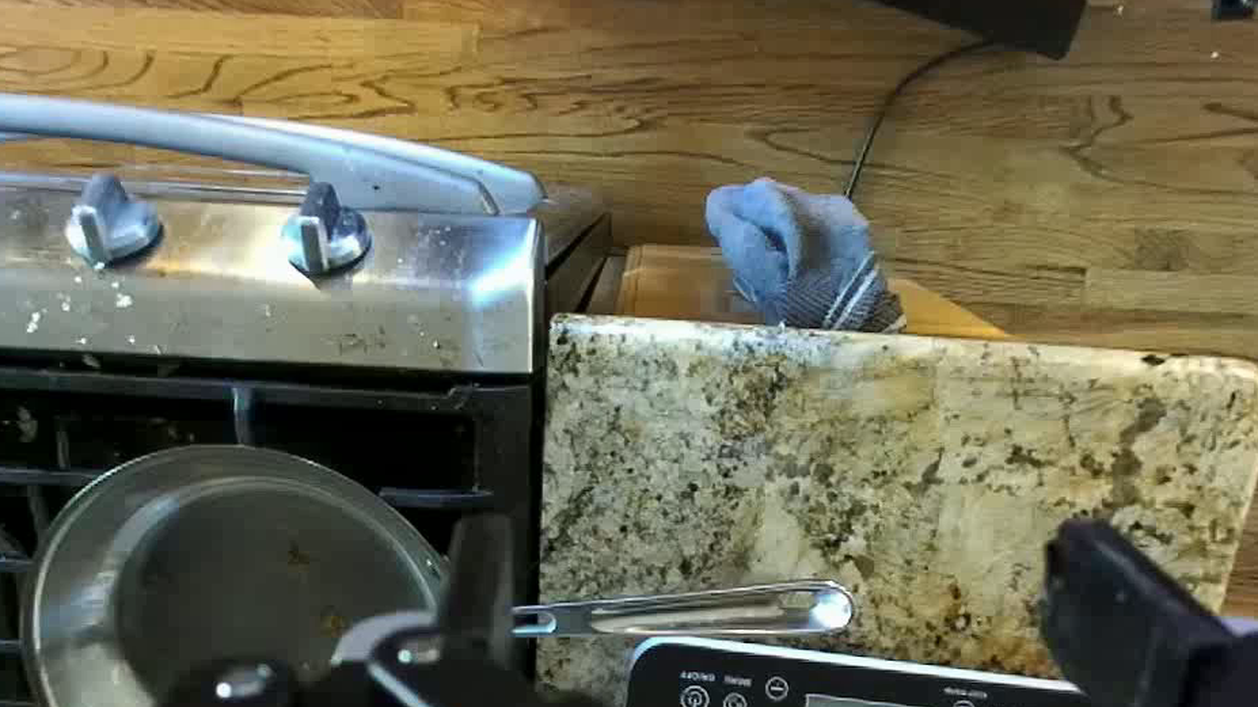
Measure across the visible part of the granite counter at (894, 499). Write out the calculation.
Actual size ≈ 42.4 cm
Edges: (544, 473), (1242, 525)
Size in the image = √((1242 - 544)² + (525 - 473)²) = 700 px
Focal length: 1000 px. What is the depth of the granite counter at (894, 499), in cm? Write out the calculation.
Distance from the camera = focal length · actual size / size in the image = 1000 · 42.4 / 700 = 60.6 cm
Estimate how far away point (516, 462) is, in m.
0.59
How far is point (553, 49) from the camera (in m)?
1.43
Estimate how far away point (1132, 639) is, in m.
0.14
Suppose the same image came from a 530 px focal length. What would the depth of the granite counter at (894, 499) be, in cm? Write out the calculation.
Distance from the camera = focal length · actual size / size in the image = 530 · 42.4 / 700 = 32.1 cm
